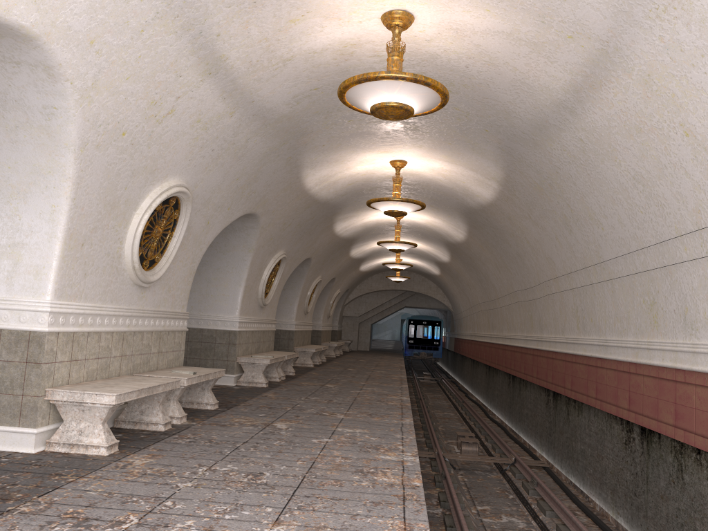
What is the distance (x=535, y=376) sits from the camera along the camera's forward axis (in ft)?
39.3

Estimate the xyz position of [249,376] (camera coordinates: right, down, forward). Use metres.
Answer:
(-1.89, 2.00, 11.04)

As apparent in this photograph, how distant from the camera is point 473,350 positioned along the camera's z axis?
2217cm

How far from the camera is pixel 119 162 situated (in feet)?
18.0

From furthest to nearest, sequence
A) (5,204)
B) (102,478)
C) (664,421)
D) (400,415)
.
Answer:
(400,415)
(664,421)
(5,204)
(102,478)

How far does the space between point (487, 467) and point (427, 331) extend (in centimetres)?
2475

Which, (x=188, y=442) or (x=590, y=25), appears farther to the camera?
(x=188, y=442)

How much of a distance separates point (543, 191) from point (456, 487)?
14.2 feet

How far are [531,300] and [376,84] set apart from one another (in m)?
8.12

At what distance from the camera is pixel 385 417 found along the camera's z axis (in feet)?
26.7

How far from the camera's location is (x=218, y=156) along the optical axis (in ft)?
23.4

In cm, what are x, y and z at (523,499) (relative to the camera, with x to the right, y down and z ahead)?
(244, 336, 881)

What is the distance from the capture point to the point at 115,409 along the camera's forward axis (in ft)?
17.0

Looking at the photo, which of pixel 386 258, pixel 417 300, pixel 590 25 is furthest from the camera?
pixel 417 300

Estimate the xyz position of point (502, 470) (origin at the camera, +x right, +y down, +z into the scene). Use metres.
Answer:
(2.52, 3.47, 10.37)

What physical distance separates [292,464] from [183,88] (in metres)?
3.44

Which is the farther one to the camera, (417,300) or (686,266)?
(417,300)

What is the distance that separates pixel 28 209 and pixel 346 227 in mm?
10733

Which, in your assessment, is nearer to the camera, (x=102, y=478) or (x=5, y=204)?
(x=102, y=478)

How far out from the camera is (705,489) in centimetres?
547

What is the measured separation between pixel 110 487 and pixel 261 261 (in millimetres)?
7671

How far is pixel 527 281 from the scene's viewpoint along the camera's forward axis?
12112 millimetres

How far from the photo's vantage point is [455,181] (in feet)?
35.7
